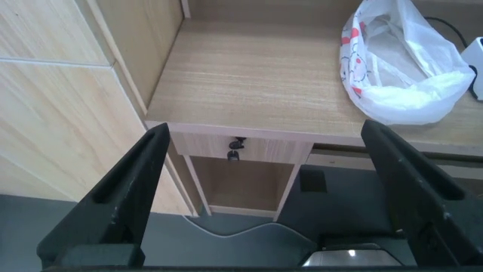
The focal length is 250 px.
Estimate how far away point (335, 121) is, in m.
0.449
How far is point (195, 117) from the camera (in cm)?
44.7
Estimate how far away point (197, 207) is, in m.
1.000
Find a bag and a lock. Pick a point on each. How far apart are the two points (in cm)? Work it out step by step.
Bag: pixel (399, 61), depth ~ 53.5 cm
Lock: pixel (235, 147), depth ~ 48.1 cm
Gap in the image plane ~ 39.8 cm
Depth gap = 53.5 - 48.1 = 5.4 cm
Straight-line distance = sqrt(gap in the image plane**2 + depth gap**2) = sqrt(39.8**2 + 5.4**2) = 40.2 cm
